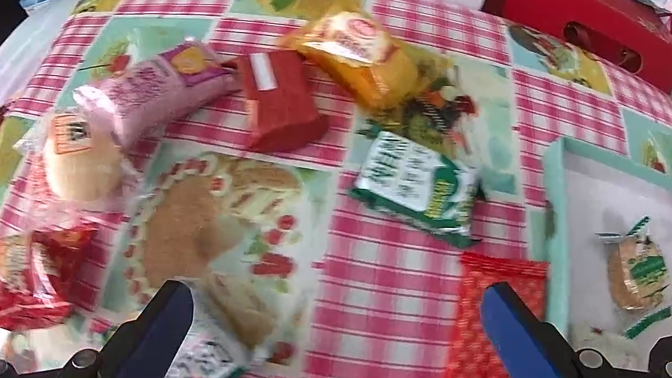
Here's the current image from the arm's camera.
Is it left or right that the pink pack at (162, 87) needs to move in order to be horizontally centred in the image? right
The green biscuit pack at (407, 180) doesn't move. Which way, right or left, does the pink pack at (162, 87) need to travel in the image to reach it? right
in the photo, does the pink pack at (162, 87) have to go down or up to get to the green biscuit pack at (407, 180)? down
